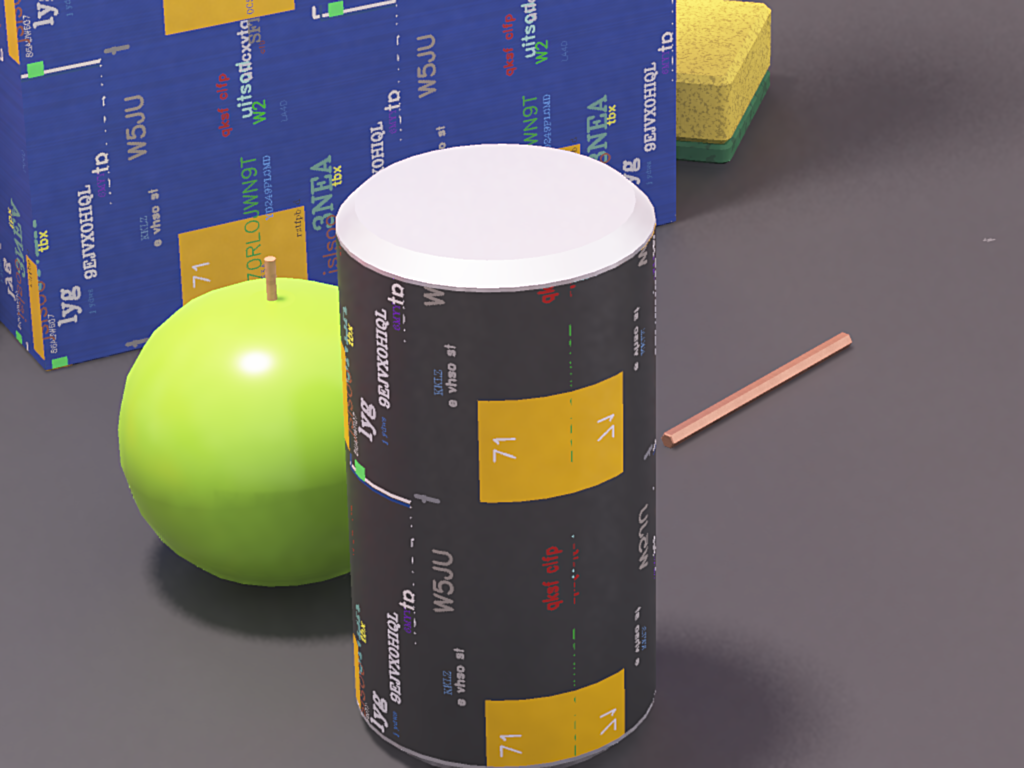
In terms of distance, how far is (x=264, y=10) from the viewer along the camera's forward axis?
95.8 cm

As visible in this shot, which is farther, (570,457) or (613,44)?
(613,44)

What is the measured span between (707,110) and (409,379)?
13.29 inches

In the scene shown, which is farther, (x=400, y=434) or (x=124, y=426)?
(x=124, y=426)

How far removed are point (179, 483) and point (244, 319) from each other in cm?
4.0

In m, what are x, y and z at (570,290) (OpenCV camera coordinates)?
(0.012, -0.019, 0.744)

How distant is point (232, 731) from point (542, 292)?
0.450 ft

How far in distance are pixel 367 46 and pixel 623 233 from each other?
0.237m

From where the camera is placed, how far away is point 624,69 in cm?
101.7

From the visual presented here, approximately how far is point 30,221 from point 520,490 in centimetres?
23.7

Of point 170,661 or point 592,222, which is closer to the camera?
point 592,222

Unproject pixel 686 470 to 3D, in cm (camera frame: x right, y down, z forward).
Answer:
(4.3, 2.1, 91.8)

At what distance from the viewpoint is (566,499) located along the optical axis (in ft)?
2.512

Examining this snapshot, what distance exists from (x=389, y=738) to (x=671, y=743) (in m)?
0.061

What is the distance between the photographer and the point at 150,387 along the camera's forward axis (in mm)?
845

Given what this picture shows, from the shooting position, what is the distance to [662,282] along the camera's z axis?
1.013 metres

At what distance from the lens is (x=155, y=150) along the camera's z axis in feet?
3.148

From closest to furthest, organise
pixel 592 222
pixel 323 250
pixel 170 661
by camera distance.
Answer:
pixel 592 222, pixel 170 661, pixel 323 250

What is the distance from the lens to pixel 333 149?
98.4cm

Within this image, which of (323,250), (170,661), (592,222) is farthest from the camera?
(323,250)

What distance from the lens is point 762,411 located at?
3.100ft

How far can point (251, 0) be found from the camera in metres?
0.955

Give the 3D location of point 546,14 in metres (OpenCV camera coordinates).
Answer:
(0.009, -0.099, 0.998)
